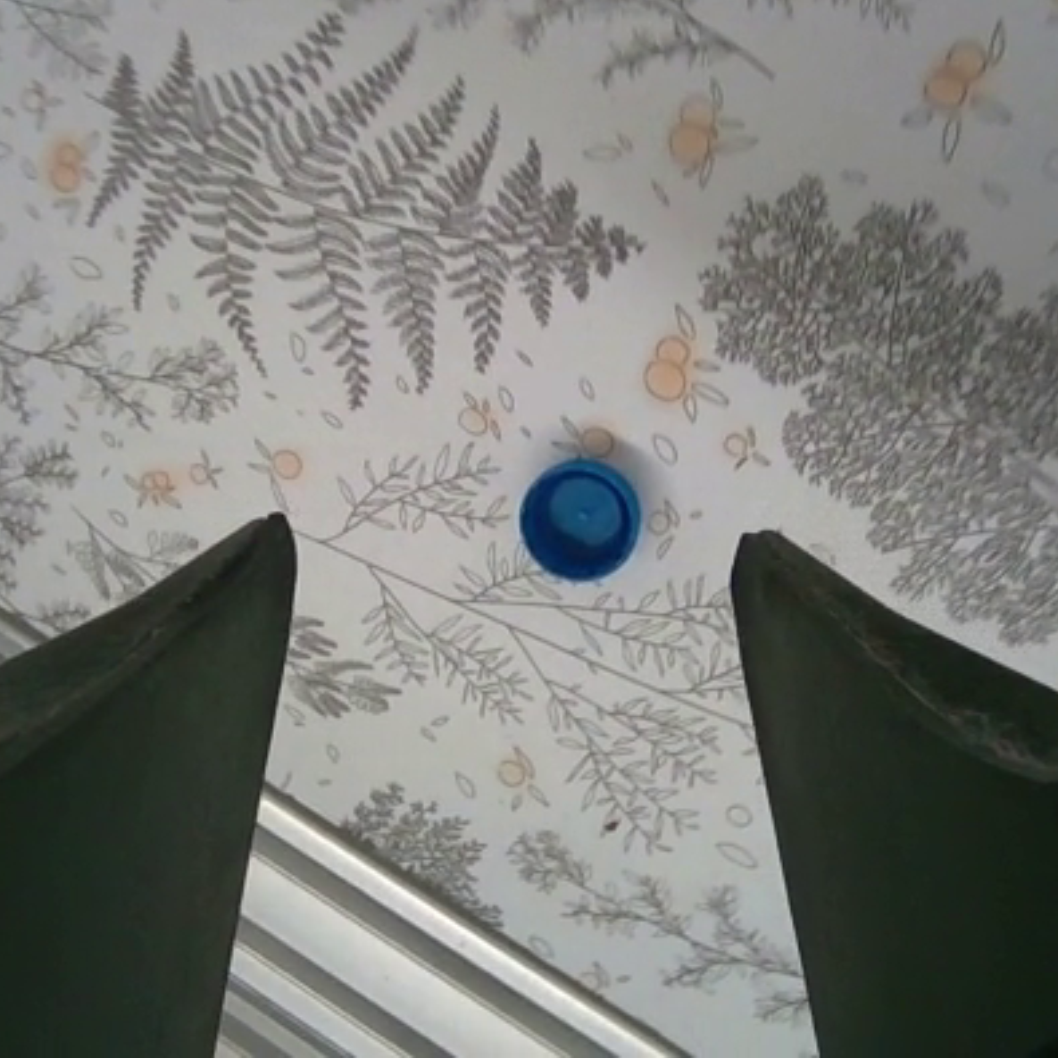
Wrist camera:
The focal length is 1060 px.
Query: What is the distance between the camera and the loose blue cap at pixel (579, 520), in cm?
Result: 28.0 centimeters
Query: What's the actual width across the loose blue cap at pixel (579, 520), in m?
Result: 0.031 meters
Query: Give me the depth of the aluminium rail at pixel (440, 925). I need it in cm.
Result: 30.5 centimeters
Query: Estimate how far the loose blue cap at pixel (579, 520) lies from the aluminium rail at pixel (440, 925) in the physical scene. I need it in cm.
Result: 12.9 centimeters
